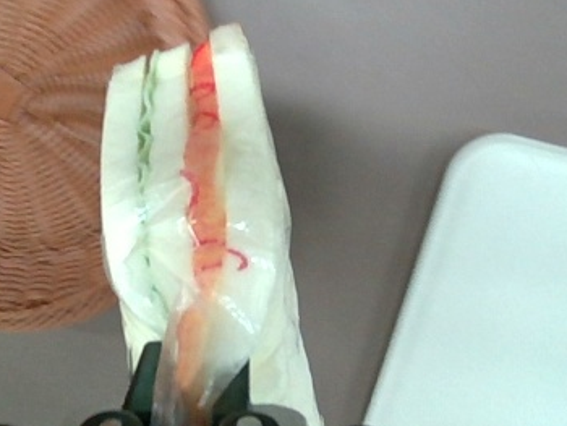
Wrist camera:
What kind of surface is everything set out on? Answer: A plain grey surface.
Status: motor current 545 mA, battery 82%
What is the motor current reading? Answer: It's 545 mA.
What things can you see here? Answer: A wrapped sandwich held in a dark gripper, a brown woven basket and a white tray-like object.
Depth reading at pixel 89,326? Measure in cm. Round it. Tell me briefly. Answer: The range from the camera to pixel 89,326 is 46 centimeters.
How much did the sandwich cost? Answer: I can't tell its price from the photo.
